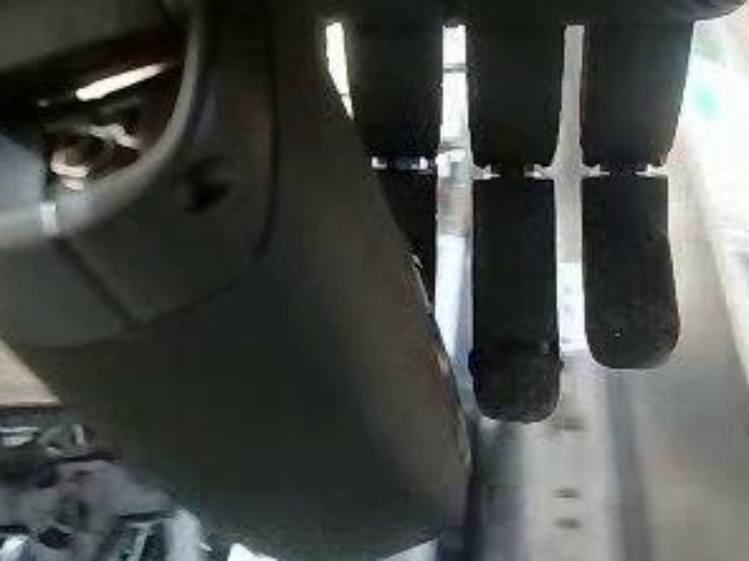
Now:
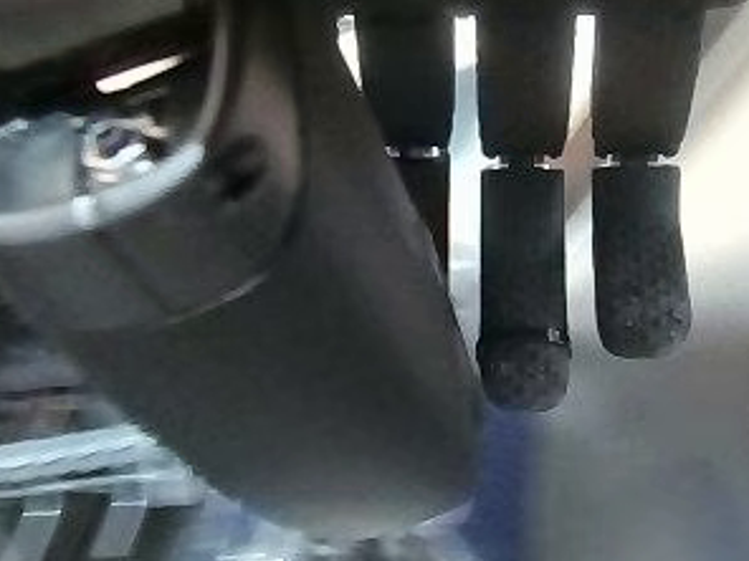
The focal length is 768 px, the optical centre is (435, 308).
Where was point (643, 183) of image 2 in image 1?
moved
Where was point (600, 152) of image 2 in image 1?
on the gripper
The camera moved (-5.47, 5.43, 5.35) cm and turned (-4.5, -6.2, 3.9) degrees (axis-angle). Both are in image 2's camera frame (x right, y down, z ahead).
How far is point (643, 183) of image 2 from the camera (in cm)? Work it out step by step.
Match in image 1: it moved, so can't triangulate
Estimated depth: about 12.7 cm
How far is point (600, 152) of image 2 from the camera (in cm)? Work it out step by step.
Match in image 1: it moves with the camera, so can't triangulate
Estimated depth: about 13.1 cm
